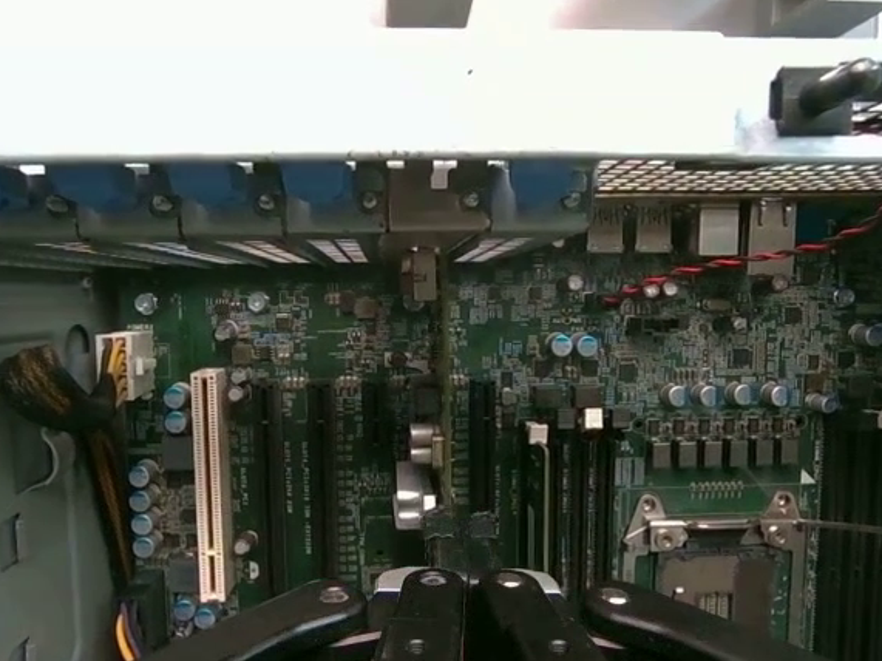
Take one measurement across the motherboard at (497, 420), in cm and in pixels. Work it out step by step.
Real span ≈ 27.9 cm
Edge pixels: (127, 414), (831, 426)
Span in the image = √((831 − 127)² + (426 − 414)²) = 704 px
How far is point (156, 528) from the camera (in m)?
0.234
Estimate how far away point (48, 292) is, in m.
0.194
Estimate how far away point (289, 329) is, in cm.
23.1
